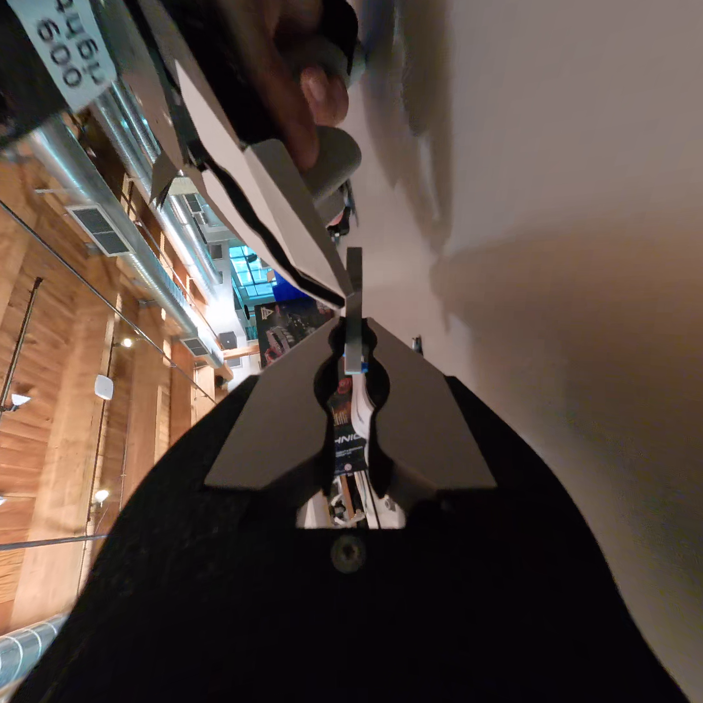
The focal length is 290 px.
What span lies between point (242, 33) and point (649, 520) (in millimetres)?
188

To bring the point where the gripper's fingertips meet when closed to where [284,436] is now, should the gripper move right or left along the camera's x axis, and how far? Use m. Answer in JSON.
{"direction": "left", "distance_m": 0.017}

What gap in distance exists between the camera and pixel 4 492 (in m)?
2.500

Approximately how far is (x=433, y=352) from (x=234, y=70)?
0.143 metres

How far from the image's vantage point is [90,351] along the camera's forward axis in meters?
3.519

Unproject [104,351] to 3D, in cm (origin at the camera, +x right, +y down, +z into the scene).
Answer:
(-299.2, -0.2, 357.8)

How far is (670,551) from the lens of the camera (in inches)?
2.56

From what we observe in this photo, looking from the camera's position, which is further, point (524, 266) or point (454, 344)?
point (454, 344)

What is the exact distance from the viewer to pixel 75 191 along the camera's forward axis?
3.052 metres

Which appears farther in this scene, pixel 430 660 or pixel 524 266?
pixel 524 266

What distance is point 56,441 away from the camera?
3002mm

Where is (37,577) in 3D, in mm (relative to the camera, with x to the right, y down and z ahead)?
(-2646, 1902, 2486)

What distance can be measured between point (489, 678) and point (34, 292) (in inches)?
178.87

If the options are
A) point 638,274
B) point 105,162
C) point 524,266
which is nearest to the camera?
point 638,274

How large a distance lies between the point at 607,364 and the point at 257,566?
0.086 metres

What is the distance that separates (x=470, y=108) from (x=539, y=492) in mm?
117

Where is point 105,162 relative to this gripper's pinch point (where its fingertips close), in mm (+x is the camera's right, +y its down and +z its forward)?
(-3674, -2802, 4249)

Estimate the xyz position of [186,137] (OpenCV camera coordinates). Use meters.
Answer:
(-0.079, -0.102, 0.141)

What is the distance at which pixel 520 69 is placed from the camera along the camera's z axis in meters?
0.078

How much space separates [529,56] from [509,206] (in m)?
0.034

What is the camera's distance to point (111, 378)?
411.1 cm

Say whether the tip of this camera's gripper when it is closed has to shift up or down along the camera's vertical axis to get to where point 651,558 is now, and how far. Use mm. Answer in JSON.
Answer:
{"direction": "down", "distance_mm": 63}

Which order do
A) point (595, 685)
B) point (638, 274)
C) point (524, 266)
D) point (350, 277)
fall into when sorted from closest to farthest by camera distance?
point (595, 685) < point (638, 274) < point (524, 266) < point (350, 277)

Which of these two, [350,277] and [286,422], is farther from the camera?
[350,277]

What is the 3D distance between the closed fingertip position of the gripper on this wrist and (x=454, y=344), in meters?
0.052

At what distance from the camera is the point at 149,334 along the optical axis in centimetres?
499.3

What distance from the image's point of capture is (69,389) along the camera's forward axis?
3.273 meters
